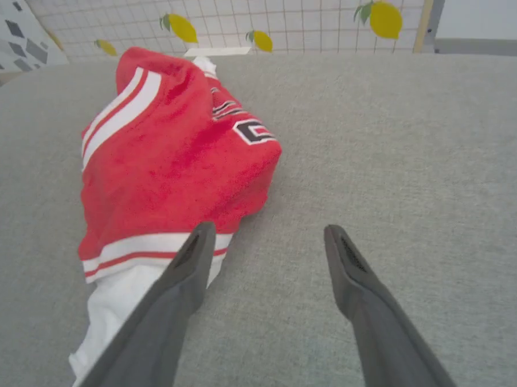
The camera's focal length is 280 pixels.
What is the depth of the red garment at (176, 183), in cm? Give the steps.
Actual size ≈ 12.6 cm
Edges: (82, 153), (258, 209)
Apparent size = √((258 - 82)² + (209 - 153)²) = 185 px
Depth = focal length · actual size / apparent size = 280 · 12.6 / 185 = 19.1 cm
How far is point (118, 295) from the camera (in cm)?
16.1
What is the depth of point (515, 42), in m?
0.810
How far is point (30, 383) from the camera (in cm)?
17.1
